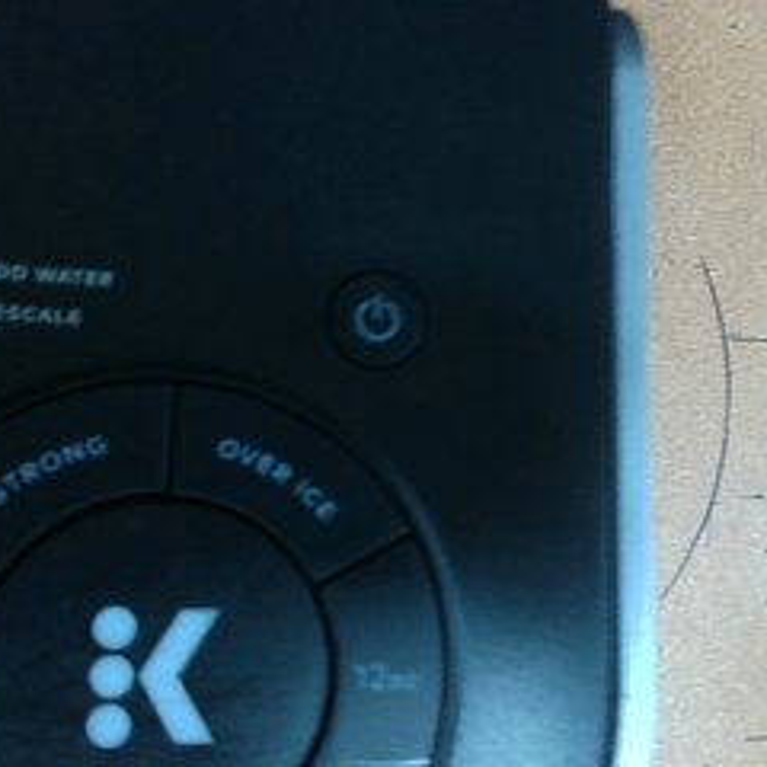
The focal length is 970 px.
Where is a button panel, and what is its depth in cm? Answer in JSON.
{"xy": [257, 417], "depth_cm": 11.5}
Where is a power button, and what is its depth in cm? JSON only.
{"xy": [378, 321], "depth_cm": 12.0}
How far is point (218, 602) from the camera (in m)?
0.111
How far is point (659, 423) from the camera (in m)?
0.448
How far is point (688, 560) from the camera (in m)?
0.443
